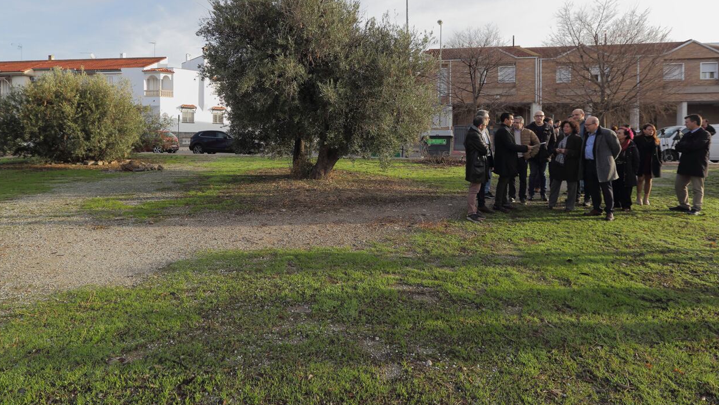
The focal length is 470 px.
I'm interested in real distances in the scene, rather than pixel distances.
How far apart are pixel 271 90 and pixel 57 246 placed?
5.62 meters

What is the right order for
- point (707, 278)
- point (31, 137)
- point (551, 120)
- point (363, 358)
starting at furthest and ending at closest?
point (31, 137), point (551, 120), point (707, 278), point (363, 358)

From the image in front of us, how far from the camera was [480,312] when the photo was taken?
4110 mm

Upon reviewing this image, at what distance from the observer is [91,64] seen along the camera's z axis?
52552 millimetres

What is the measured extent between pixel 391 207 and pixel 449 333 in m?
5.80

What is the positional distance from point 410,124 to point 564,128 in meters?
3.91

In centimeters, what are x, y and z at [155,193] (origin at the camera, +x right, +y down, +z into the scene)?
(-488, -22, 1128)

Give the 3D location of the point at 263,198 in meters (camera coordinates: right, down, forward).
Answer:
(-2.11, -0.09, 10.40)

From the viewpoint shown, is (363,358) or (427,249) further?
(427,249)

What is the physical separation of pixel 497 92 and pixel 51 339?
127ft

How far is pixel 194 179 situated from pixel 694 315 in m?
12.7

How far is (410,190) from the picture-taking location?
11666mm

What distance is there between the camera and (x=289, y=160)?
16903mm

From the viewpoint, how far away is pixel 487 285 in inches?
188

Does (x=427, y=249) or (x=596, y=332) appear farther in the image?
(x=427, y=249)

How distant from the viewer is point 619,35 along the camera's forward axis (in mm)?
26477

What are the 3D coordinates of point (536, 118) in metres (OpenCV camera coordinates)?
(3.61, -1.71, 9.70)

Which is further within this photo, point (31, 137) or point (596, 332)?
point (31, 137)

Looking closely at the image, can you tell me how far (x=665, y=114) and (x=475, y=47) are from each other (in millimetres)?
14168

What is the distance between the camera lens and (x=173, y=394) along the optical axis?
2.91 m

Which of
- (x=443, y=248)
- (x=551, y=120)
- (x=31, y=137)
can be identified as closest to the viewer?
(x=443, y=248)

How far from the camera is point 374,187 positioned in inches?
477

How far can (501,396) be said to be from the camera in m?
2.92
